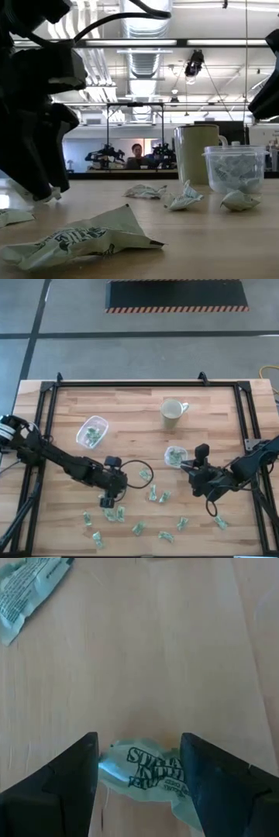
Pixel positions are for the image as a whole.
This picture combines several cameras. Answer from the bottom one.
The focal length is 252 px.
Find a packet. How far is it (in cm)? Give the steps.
Pixel: (147, 777)
Endpoints: (146, 801), (171, 749)
Size in pixels = sqrt((171 - 146)^2 + (801 - 749)^2) = 58 px
Real size: about 2.5 cm
Depth = focal length * real size / size in pixels = 252 * 2.5 / 58 = 10.9 cm
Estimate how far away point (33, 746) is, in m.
0.12
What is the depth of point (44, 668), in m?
0.12
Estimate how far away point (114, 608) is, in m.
0.13
